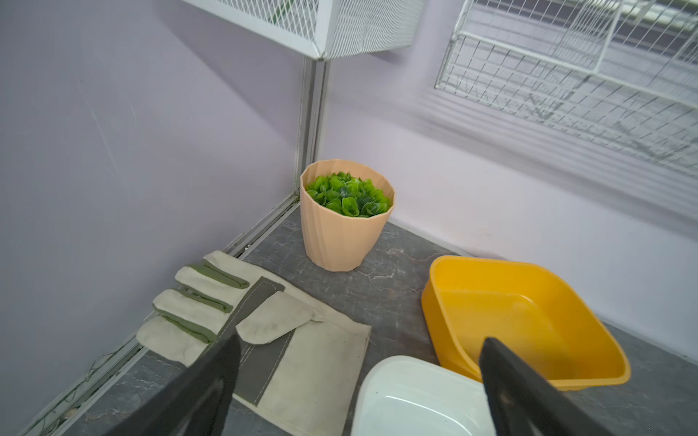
how far the beige-and-olive glove near column 264, row 339 from the spot at column 568, row 420 Answer: 28.1 centimeters
I need to know which is nearer the camera, the spot at column 203, row 102 or the spot at column 568, row 420. Answer: the spot at column 568, row 420
What distance separates the beige-and-olive glove near column 264, row 339 from the camera? Answer: 28.0 centimeters
